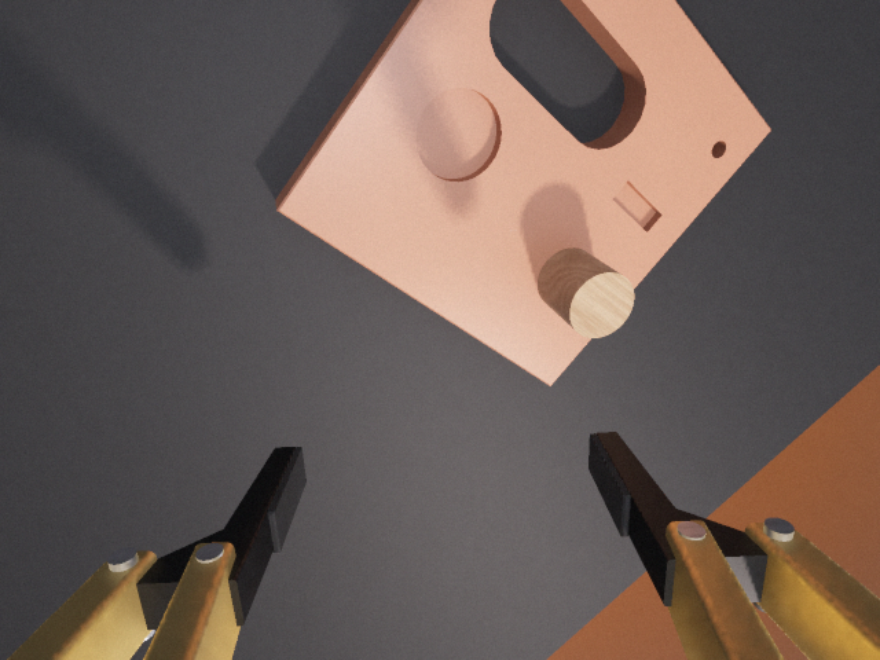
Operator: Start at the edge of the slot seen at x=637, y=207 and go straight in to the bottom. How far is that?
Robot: 3 millimeters.
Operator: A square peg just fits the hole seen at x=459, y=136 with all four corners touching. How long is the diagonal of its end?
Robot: 24 millimeters.
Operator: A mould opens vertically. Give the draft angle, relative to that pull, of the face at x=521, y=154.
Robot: 90°.
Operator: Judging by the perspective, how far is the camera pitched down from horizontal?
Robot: 59°.
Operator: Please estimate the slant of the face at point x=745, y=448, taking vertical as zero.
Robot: 90°.
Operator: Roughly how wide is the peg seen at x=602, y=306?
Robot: 20 millimeters.
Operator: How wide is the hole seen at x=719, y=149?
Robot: 5 millimeters.
